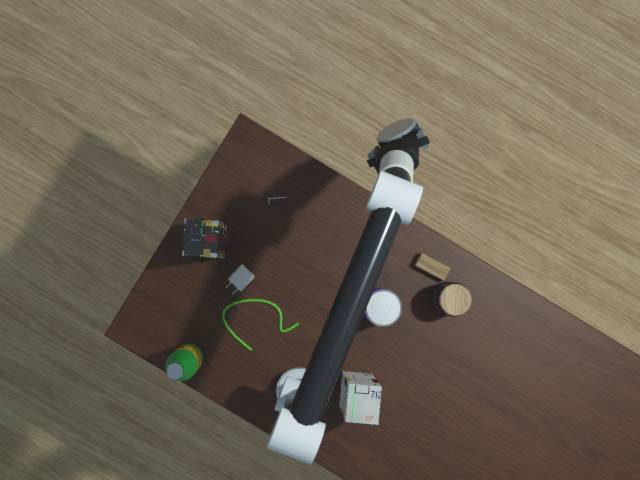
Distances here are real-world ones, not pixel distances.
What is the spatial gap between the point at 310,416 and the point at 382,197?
0.38 m

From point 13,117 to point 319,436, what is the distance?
1.62 metres

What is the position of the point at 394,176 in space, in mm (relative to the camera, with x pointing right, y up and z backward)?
(125, 106, -1550)

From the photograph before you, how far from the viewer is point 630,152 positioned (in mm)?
2725

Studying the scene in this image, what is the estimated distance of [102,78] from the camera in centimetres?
268.1

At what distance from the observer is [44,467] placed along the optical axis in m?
2.65

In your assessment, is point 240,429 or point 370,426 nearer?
point 370,426

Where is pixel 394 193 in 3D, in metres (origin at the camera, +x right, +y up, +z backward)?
(0.123, 0.077, -1.527)

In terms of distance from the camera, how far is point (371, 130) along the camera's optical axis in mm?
2702

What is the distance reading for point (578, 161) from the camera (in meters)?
2.72

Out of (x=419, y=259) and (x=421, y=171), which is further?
(x=421, y=171)

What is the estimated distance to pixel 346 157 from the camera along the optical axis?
106.22 inches

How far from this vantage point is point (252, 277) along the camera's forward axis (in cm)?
191.7

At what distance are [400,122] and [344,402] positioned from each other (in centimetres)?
55.6

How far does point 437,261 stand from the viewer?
192.0 cm

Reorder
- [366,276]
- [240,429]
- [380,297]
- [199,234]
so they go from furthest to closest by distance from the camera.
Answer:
1. [240,429]
2. [380,297]
3. [199,234]
4. [366,276]

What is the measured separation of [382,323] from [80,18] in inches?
56.42

